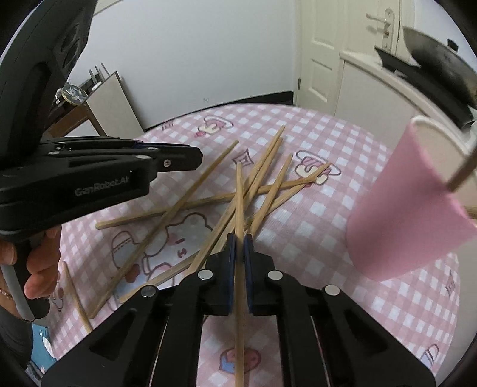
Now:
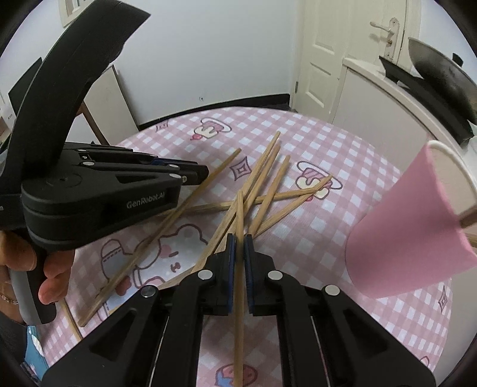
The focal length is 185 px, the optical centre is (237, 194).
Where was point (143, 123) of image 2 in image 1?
[151, 126]
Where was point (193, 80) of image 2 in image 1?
[196, 82]
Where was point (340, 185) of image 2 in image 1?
[338, 171]
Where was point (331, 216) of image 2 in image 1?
[330, 201]
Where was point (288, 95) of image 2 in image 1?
[291, 93]
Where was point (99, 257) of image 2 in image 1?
[110, 249]
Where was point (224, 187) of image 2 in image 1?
[226, 177]
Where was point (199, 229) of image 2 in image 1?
[204, 217]
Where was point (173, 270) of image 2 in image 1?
[180, 256]
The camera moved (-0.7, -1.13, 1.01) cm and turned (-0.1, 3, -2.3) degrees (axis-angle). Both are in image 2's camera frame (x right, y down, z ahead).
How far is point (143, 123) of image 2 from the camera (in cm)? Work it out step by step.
Match in image 1: (151, 126)
Lens distortion: too large to triangulate
Estimated depth ≈ 136.4 cm
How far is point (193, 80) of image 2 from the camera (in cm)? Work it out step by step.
Match in image 1: (196, 82)
Lens distortion: too large to triangulate
Estimated depth ≈ 119.4 cm
